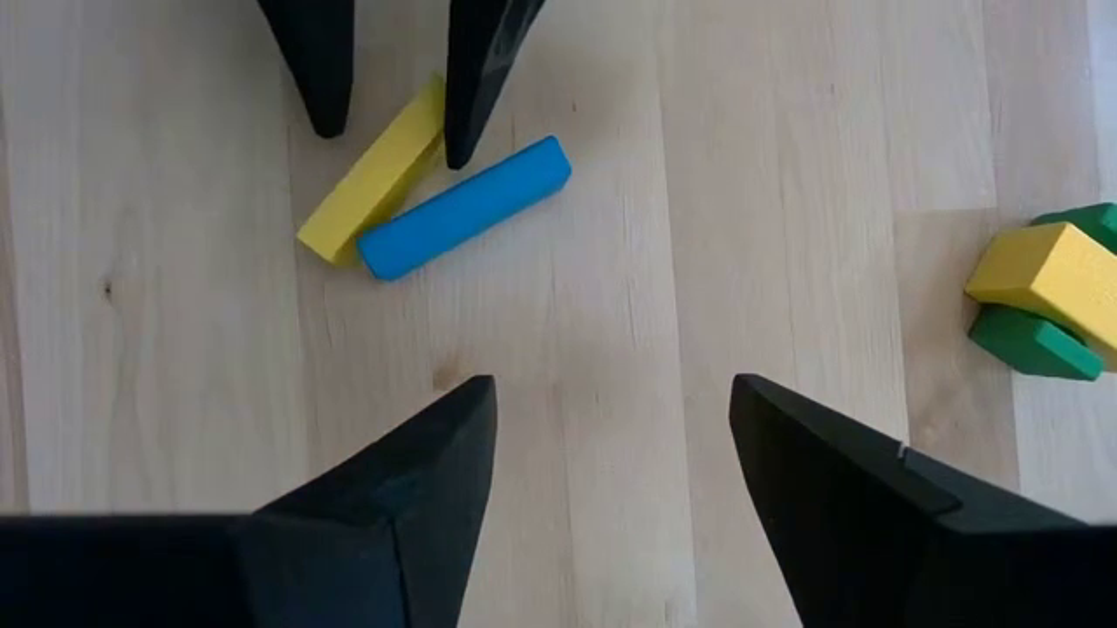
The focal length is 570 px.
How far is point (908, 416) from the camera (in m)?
0.23
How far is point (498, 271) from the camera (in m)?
0.21
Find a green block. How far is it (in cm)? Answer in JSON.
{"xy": [1030, 342], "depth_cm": 20.6}
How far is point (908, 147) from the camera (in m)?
0.23
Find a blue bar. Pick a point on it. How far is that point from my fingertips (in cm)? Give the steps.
Where the fingertips would meet: at (608, 412), depth: about 10.9 cm
Blue bar: at (501, 191), depth: about 19.0 cm
Forward = object depth - fingertip depth = 19.0 - 10.9 = 8.1 cm
Right of the fingertips: about -2.8 cm
Down from the fingertips: about -6.0 cm
Total distance = sqrt(forward^2 + right^2 + down^2) = sqrt(8.1^2 + (-2.8)^2 + (-6.0)^2) = 10.5 cm
